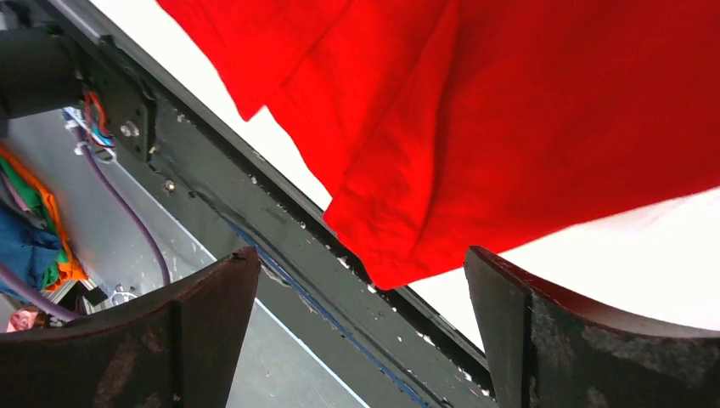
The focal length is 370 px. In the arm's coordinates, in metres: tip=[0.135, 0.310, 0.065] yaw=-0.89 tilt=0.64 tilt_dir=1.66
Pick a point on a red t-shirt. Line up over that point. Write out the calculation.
Red t-shirt: at (509, 111)
Where the gripper would land: (417, 198)
Gap right in the picture ≈ 0.037 m
Gap up in the picture ≈ 0.049 m
Picture right, in the arm's axes = (cos(yaw), sin(yaw)) = (cos(-0.89), sin(-0.89)) = (0.629, -0.777)
Picture up, in the arm's axes = (-sin(yaw), cos(yaw)) = (0.777, 0.629)
Move = gap right × picture right + gap up × picture up = 0.037 × (0.629, -0.777) + 0.049 × (0.777, 0.629) = (0.061, 0.002) m
Goal = tip + move = (0.135, 0.310) + (0.061, 0.002) = (0.196, 0.312) m
Distance to move = √(0.061² + 0.002²) = 0.061 m
Already lined up (within 0.02 m)? 0.061 ≥ 0.02, so no
